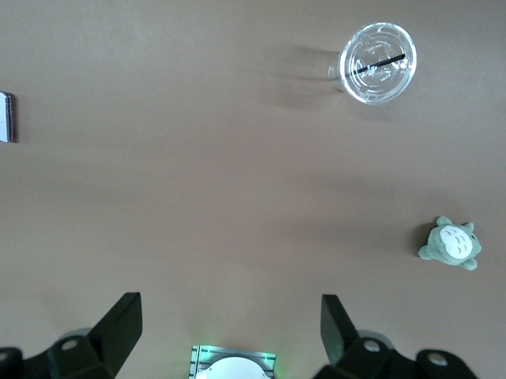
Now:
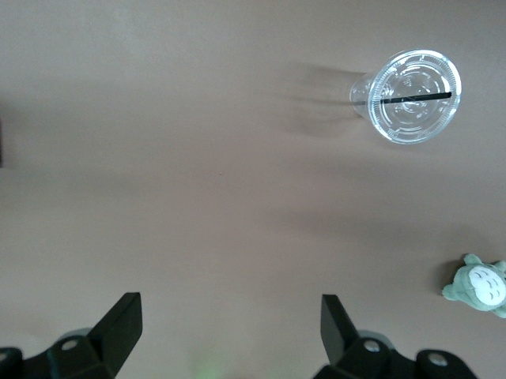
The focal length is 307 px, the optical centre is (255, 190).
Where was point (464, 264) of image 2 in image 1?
[436, 225]
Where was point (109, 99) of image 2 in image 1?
[115, 78]
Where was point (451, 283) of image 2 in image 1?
[426, 243]
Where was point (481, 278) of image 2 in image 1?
[450, 235]
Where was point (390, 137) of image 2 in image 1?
[362, 100]
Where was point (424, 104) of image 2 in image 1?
[386, 68]
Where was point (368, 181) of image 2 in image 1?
[348, 150]
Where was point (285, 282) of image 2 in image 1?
[276, 247]
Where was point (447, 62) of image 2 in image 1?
[400, 30]
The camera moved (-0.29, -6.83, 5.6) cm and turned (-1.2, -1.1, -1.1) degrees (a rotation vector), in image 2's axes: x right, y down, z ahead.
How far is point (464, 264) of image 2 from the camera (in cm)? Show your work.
In image 1: (436, 225)
Lens distortion: small
Corrected for the turn = (436, 225) rotated by (1.2, 1.1, 1.1) degrees = (443, 222)
Disparity in y = 222 - 264 = -42 px
Pixels from centre = 222 - 190 = 32 px
Depth = (focal length * move down - pixels from centre * move ahead) / disparity = (307 * (-6.83) - 32 * 5.6) / (-42) = (-2096.81 - 179.2) / (-42) = -2276.01 / (-42) = 54.2 cm
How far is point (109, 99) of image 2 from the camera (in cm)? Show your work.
In image 1: (115, 78)
Lens distortion: small
Corrected for the turn = (115, 78) rotated by (1.2, 1.1, 1.1) degrees = (123, 69)
Disparity in y = 69 - 99 = -30 px
Pixels from centre = 69 - 190 = -121 px
Depth = (focal length * move down - pixels from centre * move ahead) / disparity = (307 * (-6.83) - (-121) * 5.6) / (-30) = (-2096.81 - (-677.6)) / (-30) = -1419.21 / (-30) = 47.3 cm
